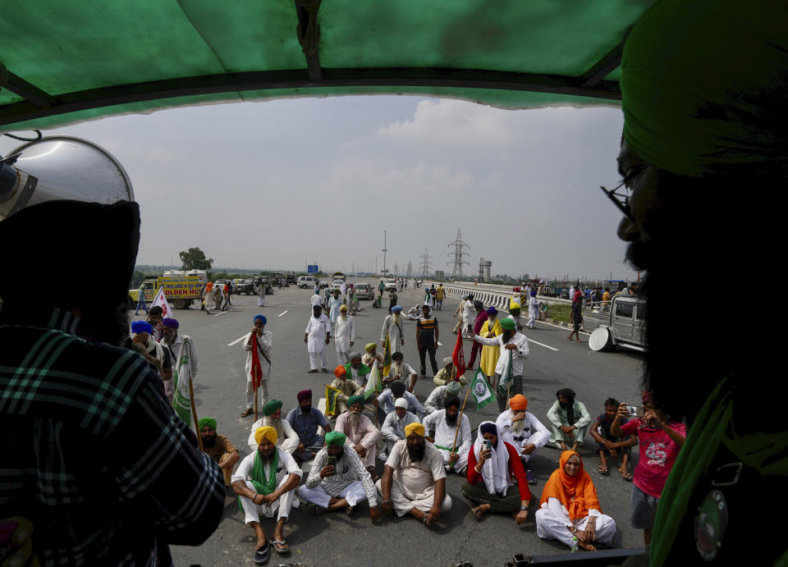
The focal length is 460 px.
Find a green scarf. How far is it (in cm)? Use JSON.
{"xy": [263, 476], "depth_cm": 412.8}
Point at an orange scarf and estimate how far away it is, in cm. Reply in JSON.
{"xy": [571, 489], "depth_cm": 402.0}
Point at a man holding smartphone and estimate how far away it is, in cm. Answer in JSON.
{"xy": [651, 458], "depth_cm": 365.2}
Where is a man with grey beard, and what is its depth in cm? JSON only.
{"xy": [414, 478], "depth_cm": 429.6}
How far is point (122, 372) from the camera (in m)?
1.32
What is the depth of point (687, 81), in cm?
115.8
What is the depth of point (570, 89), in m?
1.93
